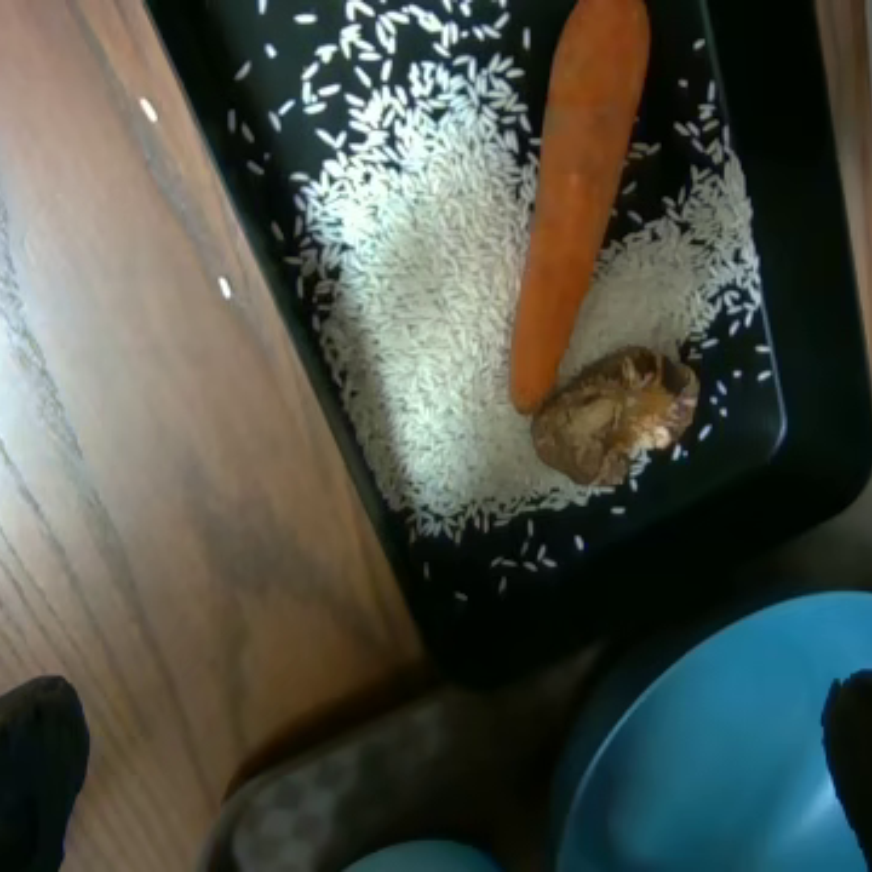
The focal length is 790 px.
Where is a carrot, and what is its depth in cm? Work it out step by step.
Position in the image: (606, 37)
Edge pixels: (539, 196), (609, 213)
Size in the image = √((609 - 539)² + (213 - 196)²) = 72 px
Real size ≈ 2.3 cm
Distance from the camera = focal length × real size / size in the image = 790 × 2.3 / 72 = 25.2 cm
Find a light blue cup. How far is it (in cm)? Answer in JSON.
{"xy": [691, 783], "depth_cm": 37.4}
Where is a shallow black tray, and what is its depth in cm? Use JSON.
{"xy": [773, 475], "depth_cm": 32.9}
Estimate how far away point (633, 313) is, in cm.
29.0
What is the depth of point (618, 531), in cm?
32.0
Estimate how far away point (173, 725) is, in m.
0.287
